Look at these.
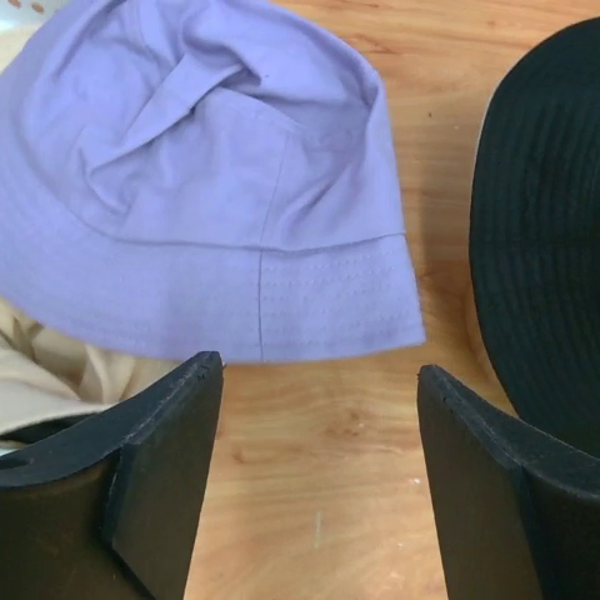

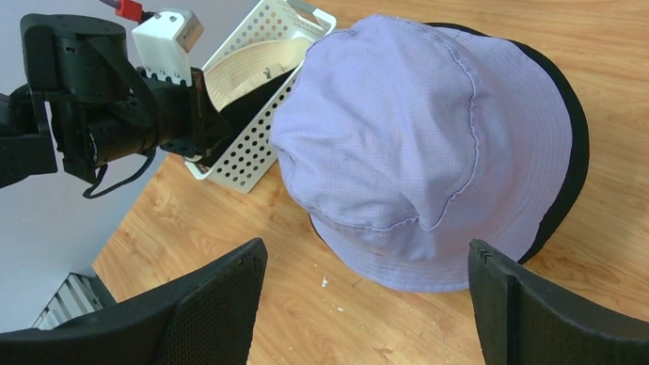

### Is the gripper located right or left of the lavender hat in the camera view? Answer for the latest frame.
left

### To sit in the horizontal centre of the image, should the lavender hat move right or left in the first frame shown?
right

